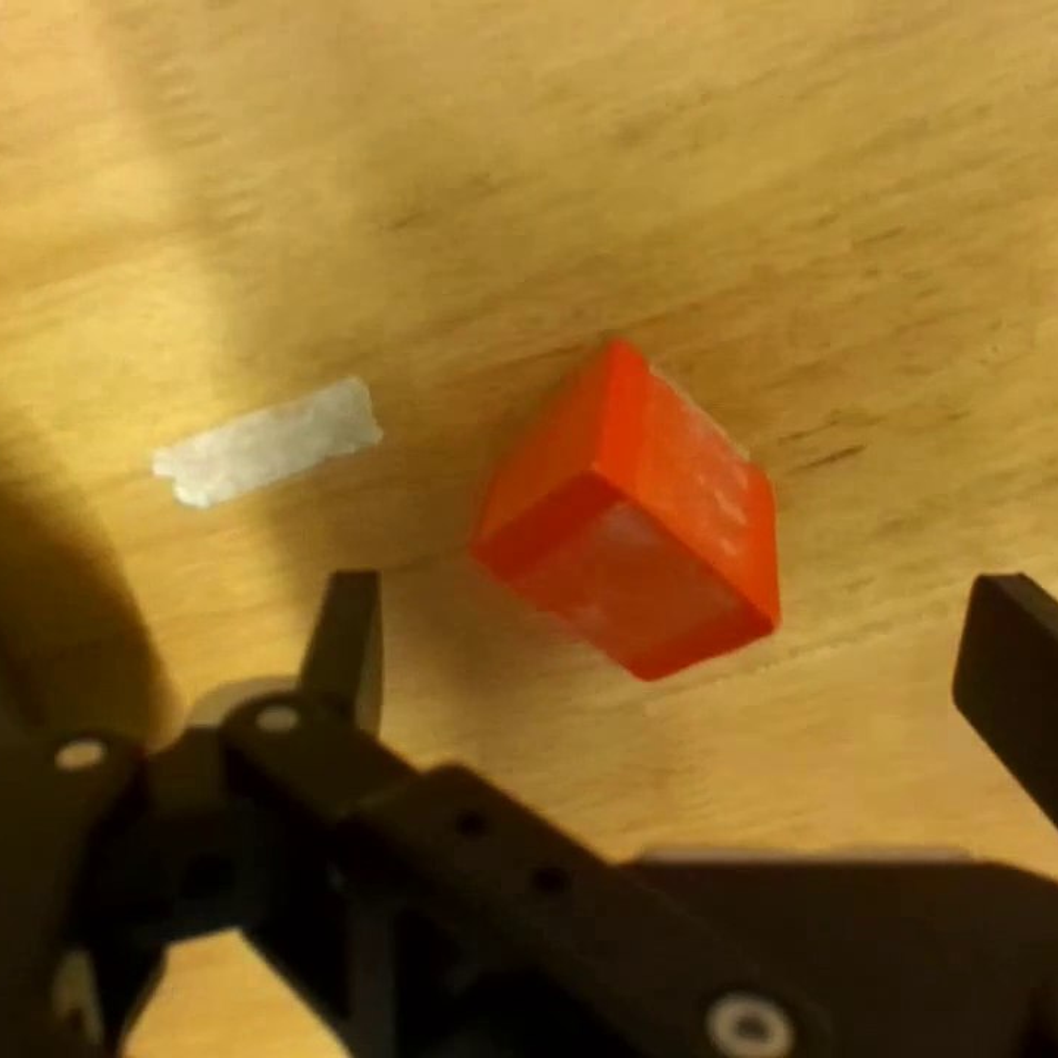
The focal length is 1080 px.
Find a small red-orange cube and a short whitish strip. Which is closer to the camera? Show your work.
Small red-orange cube: pixel (632, 531), depth ≈ 15.0 cm
Short whitish strip: pixel (268, 440), depth ≈ 19.3 cm
Comparison: 15.0 < 19.3
Closer to the camera: small red-orange cube
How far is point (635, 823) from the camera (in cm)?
22.8
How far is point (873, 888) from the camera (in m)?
0.09
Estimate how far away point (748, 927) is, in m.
0.09
